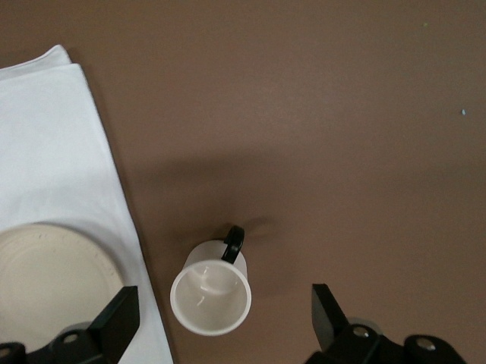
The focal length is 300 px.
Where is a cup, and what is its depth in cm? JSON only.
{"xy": [209, 292], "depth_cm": 42.6}
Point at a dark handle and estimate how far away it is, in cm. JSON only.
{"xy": [235, 236], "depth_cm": 37.9}
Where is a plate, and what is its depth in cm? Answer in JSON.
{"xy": [59, 280], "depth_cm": 41.5}
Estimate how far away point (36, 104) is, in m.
0.38
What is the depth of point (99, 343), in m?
0.11
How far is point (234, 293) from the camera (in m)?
0.41
